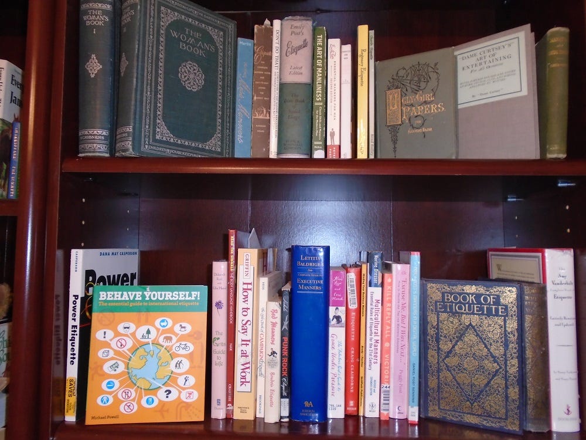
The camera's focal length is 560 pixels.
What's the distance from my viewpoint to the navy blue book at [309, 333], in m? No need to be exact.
0.76 meters
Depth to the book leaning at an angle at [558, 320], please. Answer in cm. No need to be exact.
73 centimeters
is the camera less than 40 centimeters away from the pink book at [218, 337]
No
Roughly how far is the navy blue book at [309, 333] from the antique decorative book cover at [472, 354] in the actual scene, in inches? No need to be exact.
9 inches
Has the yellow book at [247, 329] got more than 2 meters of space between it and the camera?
No
